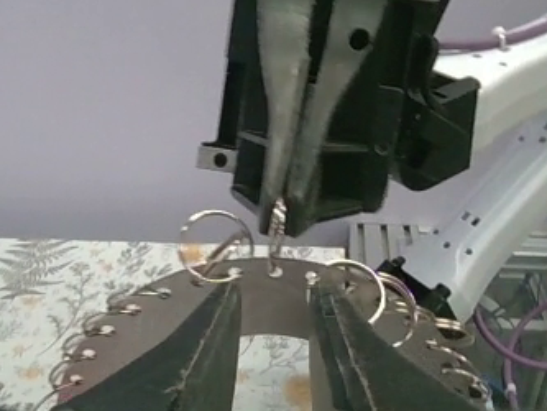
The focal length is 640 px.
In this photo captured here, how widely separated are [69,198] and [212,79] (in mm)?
264

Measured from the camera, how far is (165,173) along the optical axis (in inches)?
32.95

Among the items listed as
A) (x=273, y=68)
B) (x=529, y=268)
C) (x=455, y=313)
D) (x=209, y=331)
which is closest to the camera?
(x=209, y=331)

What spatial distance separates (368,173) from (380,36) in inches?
2.06

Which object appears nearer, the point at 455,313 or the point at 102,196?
the point at 455,313

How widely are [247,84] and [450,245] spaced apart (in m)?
0.303

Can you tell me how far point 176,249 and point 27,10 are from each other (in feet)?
1.086

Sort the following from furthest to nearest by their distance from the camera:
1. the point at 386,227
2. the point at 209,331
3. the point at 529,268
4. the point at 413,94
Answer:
the point at 386,227, the point at 529,268, the point at 413,94, the point at 209,331

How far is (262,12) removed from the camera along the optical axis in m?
0.227

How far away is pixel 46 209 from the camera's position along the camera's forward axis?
877mm

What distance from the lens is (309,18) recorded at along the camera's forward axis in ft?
0.740

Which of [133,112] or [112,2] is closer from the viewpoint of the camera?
[112,2]

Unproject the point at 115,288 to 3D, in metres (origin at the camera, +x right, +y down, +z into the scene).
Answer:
(-0.183, 0.096, 0.743)

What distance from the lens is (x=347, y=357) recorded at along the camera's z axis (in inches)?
3.83

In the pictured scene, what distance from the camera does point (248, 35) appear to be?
24.8 cm

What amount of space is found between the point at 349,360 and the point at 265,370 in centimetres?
54.9

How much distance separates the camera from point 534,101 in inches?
17.08

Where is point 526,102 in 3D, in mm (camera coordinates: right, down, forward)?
(171, -69, 429)

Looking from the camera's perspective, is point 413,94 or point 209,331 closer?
point 209,331

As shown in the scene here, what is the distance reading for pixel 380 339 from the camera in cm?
10.7

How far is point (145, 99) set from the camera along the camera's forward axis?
78.7 centimetres

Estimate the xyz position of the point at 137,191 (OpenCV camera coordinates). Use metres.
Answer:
(-0.180, -0.018, 0.853)

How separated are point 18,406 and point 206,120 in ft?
1.273
